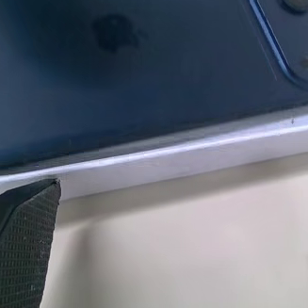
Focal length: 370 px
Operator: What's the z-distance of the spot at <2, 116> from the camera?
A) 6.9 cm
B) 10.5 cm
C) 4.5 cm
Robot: B
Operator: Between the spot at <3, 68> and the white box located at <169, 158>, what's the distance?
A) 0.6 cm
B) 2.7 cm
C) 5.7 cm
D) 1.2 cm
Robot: C
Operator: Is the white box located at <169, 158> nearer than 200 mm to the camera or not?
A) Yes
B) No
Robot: A
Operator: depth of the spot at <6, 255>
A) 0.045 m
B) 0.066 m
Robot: B
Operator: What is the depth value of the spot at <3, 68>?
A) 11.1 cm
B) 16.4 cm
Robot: A
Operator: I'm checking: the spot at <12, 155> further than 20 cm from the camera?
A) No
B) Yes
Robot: A
